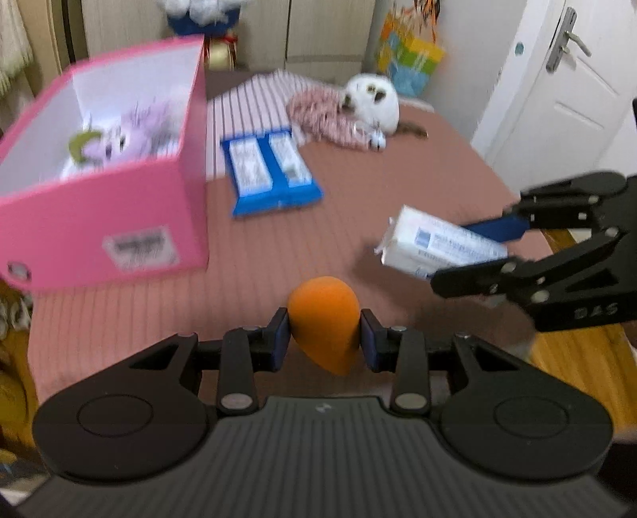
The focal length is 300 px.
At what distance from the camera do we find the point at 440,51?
0.639m

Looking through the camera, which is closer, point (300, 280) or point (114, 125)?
point (300, 280)

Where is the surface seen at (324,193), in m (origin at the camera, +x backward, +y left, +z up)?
(-0.293, -0.002, 0.053)

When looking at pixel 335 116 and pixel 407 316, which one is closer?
pixel 407 316

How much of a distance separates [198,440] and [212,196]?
25.5 centimetres

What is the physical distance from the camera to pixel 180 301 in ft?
0.661

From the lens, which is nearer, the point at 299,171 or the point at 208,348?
the point at 208,348

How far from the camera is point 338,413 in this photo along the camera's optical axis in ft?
0.183

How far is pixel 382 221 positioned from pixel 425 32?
0.751 m

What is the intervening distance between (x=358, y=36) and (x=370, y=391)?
1210 mm

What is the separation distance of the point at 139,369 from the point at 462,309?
239 mm

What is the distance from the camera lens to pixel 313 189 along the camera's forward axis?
263 millimetres

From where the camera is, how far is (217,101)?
0.391m

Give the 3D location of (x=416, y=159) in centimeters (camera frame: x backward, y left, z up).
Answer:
(-35.9, -12.1, 11.1)

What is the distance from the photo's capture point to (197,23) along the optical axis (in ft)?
1.709

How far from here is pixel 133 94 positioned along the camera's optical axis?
30.9 cm

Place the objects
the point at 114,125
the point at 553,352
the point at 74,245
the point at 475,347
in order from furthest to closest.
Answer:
the point at 553,352 > the point at 114,125 > the point at 74,245 > the point at 475,347

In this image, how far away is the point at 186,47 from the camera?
28.7 cm

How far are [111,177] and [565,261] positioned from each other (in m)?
0.230

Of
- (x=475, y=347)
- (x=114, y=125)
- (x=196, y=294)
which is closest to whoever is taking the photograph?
(x=475, y=347)

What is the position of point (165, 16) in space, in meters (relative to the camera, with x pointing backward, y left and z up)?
(-0.613, 0.485, 0.711)

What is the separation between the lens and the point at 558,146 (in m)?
0.785

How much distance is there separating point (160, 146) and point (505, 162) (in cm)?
94.1
